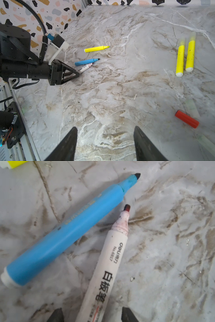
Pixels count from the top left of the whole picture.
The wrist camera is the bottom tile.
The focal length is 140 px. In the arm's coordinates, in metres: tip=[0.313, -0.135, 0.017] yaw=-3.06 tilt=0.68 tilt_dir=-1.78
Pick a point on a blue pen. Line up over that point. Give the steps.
Blue pen: at (65, 235)
Going straight down, the gripper lands at: (93, 319)
Error right in the image ≈ -0.020 m
Error up in the image ≈ 0.051 m
Image right, in the arm's axes = (cos(yaw), sin(yaw)) = (cos(-3.06), sin(-3.06)) = (-0.997, -0.082)
Image up, in the arm's axes = (-sin(yaw), cos(yaw)) = (0.082, -0.997)
Move = error right × image right + error up × image up = -0.020 × (-0.997, -0.082) + 0.051 × (0.082, -0.997) = (0.024, -0.049) m
New position = tip + move = (0.313, -0.135) + (0.024, -0.049) = (0.337, -0.184) m
Length of the move = √(0.024² + (-0.049)²) = 0.055 m
Already lined up (within 0.02 m)? 0.055 ≥ 0.02, so no
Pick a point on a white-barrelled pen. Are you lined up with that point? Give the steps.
White-barrelled pen: at (104, 275)
Going straight down, the gripper lands at: (93, 319)
Error right in the image ≈ 0.006 m
Error up in the image ≈ 0.027 m
Image right, in the arm's axes = (cos(yaw), sin(yaw)) = (cos(-3.06), sin(-3.06)) = (-0.997, -0.082)
Image up, in the arm's axes = (-sin(yaw), cos(yaw)) = (0.082, -0.997)
Move = error right × image right + error up × image up = 0.006 × (-0.997, -0.082) + 0.027 × (0.082, -0.997) = (-0.004, -0.027) m
New position = tip + move = (0.313, -0.135) + (-0.004, -0.027) = (0.309, -0.162) m
Length of the move = √((-0.004)² + (-0.027)²) = 0.027 m
Lined up (within 0.02 m)? 0.027 ≥ 0.02, so no
